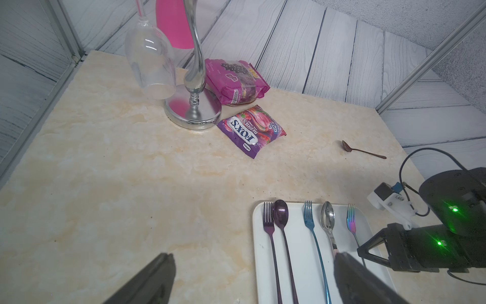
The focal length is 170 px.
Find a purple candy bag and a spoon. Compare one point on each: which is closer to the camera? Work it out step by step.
Purple candy bag: at (235, 81), depth ≈ 45.0 cm
Spoon: at (348, 148), depth ≈ 54.7 cm
Comparison: 45.0 < 54.7
Closer: purple candy bag
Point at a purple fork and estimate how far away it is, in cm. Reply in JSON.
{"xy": [269, 228], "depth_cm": 33.7}
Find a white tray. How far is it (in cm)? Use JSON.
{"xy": [304, 258], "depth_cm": 33.5}
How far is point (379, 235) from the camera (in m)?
0.312
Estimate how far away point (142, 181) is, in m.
0.320
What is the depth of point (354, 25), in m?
0.585
